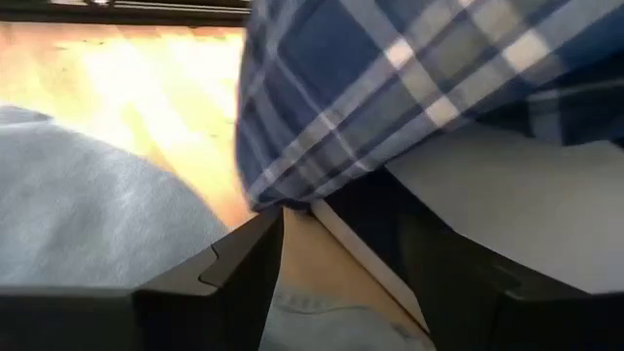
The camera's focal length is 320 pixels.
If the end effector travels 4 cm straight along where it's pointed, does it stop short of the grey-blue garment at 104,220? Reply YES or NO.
YES
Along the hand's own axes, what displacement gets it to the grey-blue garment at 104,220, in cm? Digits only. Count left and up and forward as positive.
[+13.8, -3.7, +7.4]
